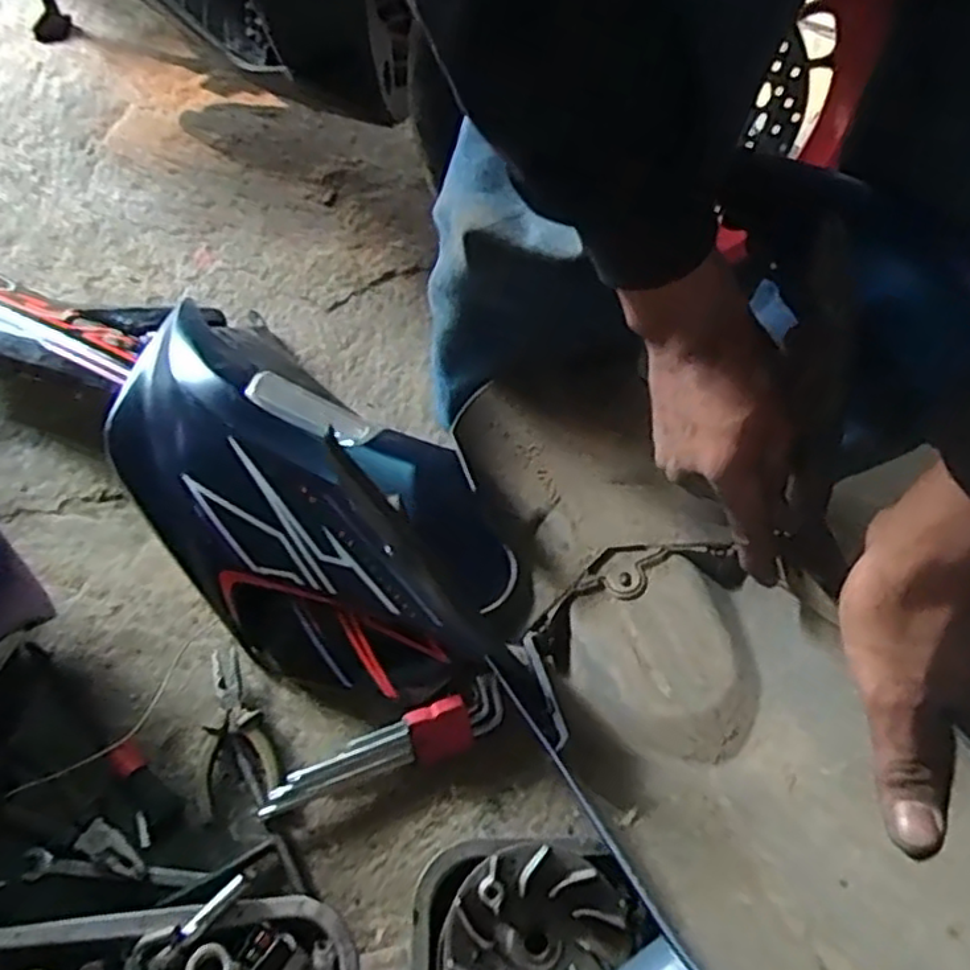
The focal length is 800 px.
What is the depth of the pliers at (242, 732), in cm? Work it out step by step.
Opposite edges: (212, 654), (217, 816)
Physical size across the view ≈ 13.8 cm
Apparent size = √((217 - 212)² + (816 - 654)²) = 162 px
Depth = focal length · physical size / apparent size = 800 · 13.8 / 162 = 68.1 cm
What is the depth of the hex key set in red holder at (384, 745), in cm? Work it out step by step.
Opposite edges: (258, 817), (501, 698)
Physical size across the view ≈ 22.7 cm
Apparent size = √((501 - 258)² + (817 - 698)²) = 271 px
Depth = focal length · physical size / apparent size = 800 · 22.7 / 271 = 67.0 cm
